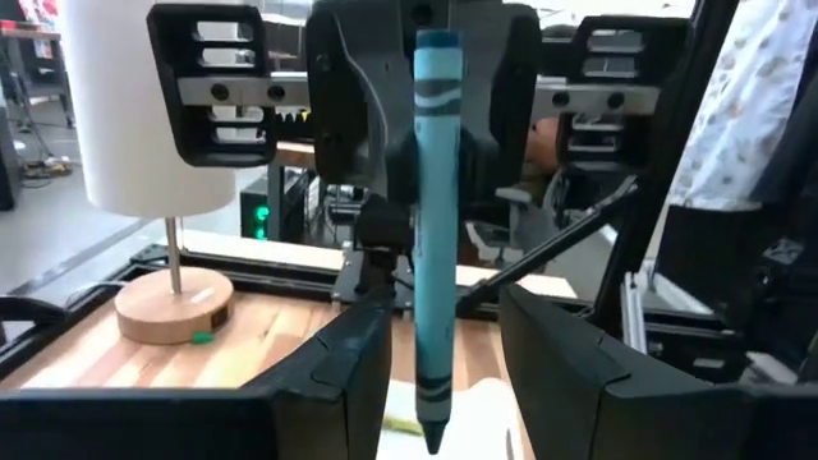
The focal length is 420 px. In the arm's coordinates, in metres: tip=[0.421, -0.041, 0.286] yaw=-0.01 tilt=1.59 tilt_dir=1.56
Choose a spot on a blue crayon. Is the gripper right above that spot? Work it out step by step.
Blue crayon: pixel (435, 230)
Spot straight below the gripper: (449, 305)
Error right in the picture ≈ -0.008 m
Error up in the picture ≈ -0.010 m (as if seen from straight overhead; perspective puts the point's pixel above the landing spot)
Picture right, in the arm's axes = (cos(yaw), sin(yaw)) = (cos(-0.01), sin(-0.01)) = (1.000, -0.010)
Picture up, in the arm's axes = (-sin(yaw), cos(yaw)) = (0.010, 1.000)
Move = error right × picture right + error up × picture up = -0.008 × (1.000, -0.010) + (-0.010) × (0.010, 1.000) = (-0.008, -0.010) m
New position = tip + move = (0.421, -0.041) + (-0.008, -0.010) = (0.413, -0.051) m
Length of the move = √((-0.008)² + (-0.010)²) = 0.013 m
Lined up (within 0.02 m)? 0.013 < 0.02, so yes
